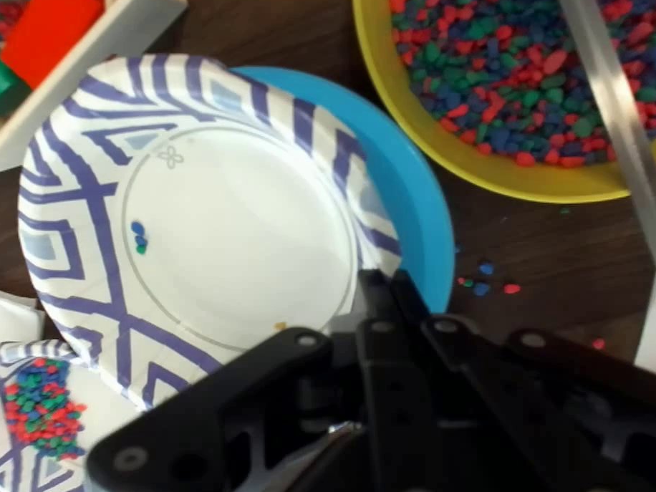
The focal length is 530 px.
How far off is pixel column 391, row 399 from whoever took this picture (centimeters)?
9.5 cm
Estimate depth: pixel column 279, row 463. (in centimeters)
11.3 cm
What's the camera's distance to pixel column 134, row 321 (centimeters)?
21.7 cm
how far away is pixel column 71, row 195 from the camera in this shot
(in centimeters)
19.2 cm
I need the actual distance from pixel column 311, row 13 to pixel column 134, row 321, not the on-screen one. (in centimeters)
17.6 cm
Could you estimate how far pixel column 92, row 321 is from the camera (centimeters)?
20.9 cm
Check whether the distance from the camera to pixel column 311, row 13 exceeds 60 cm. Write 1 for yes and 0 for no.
0
